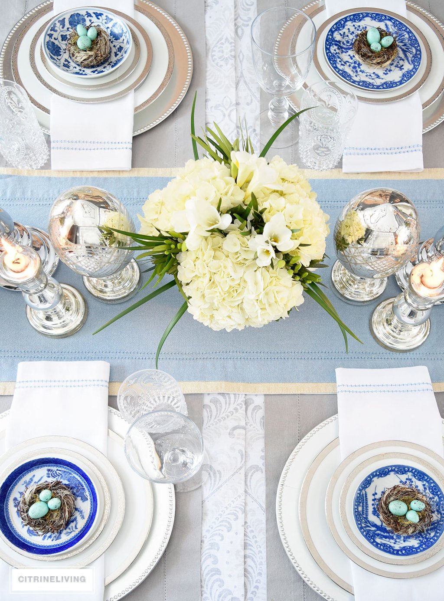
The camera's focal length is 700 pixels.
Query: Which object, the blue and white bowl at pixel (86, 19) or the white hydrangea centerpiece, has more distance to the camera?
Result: the blue and white bowl
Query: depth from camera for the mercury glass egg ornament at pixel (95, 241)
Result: ~853 mm
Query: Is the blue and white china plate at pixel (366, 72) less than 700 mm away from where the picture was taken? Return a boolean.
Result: false
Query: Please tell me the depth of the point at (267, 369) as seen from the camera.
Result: ~944 mm
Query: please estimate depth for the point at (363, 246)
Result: ~865 mm
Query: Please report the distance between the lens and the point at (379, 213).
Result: ~858 mm
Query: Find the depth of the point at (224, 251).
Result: ~741 mm
